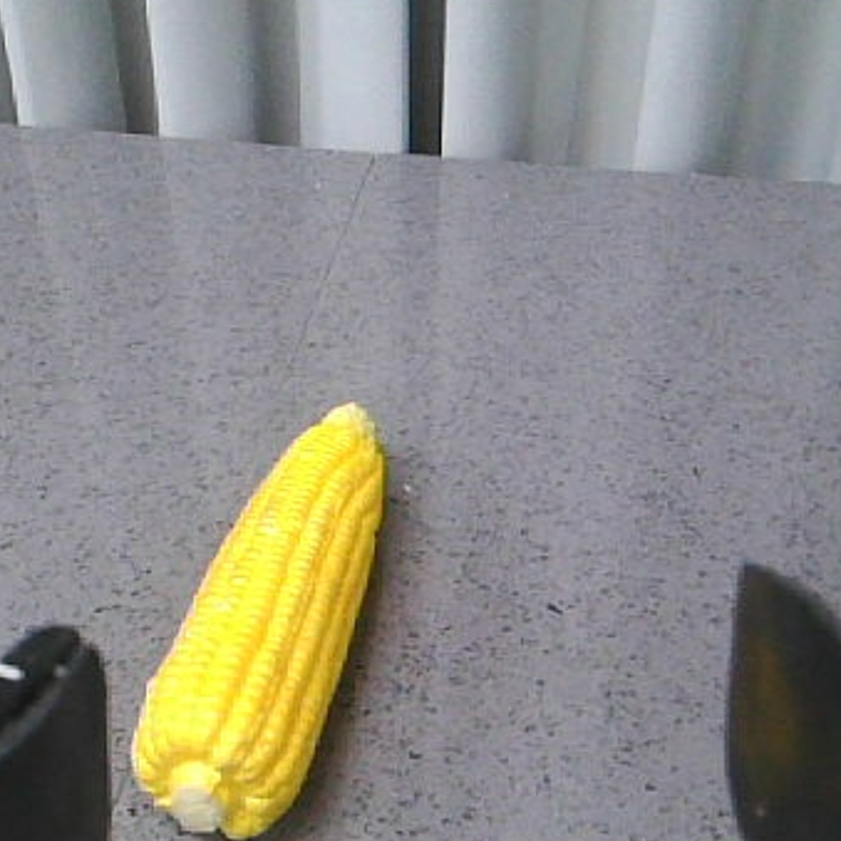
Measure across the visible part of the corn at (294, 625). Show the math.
Real size ≈ 4.9 cm
Edges: (198, 592), (350, 644)
Size in pixels = √((350 − 198)² + (644 − 592)²) = 161 px
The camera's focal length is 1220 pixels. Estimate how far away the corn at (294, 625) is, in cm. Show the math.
Depth = focal length × real size ÷ size in pixels = 1220 × 4.9 ÷ 161 = 37.1 cm
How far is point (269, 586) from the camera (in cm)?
36.1
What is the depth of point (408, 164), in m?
0.713
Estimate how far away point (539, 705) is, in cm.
38.8
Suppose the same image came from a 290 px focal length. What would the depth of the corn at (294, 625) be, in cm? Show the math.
Depth = focal length × real size ÷ size in pixels = 290 × 4.9 ÷ 161 = 8.8 cm
